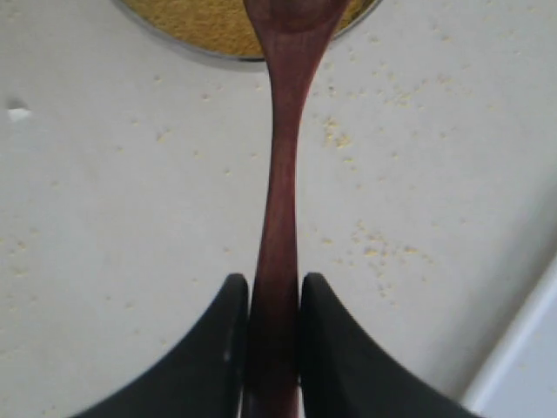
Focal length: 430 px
What's the z-distance of the spot at 201,244 from the camera?
A) 234 millimetres
B) 116 millimetres
C) 57 millimetres
-> A)
Would you say the spot at 246,55 is behind the spot at 30,281, depth-wise, from the camera's view?
A) No
B) Yes
-> A)
If you measured from the camera, how much farther would the spot at 476,257 be than the spot at 165,401?
A) 98 millimetres
B) 354 millimetres
C) 187 millimetres
D) 52 millimetres
-> C)
